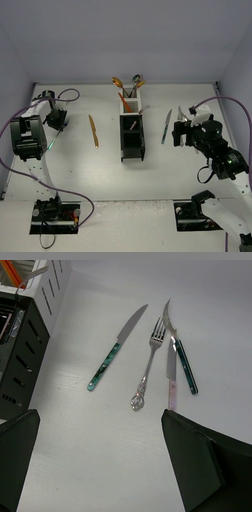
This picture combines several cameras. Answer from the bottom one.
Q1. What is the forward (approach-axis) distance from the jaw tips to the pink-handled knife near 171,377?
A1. 20.0 centimeters

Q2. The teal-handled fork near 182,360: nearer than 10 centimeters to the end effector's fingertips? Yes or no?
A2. no

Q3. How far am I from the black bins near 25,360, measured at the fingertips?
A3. 23.4 centimeters

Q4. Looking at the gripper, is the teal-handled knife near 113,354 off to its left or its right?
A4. right

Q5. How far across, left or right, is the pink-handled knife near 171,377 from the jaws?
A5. 14.4 centimeters right

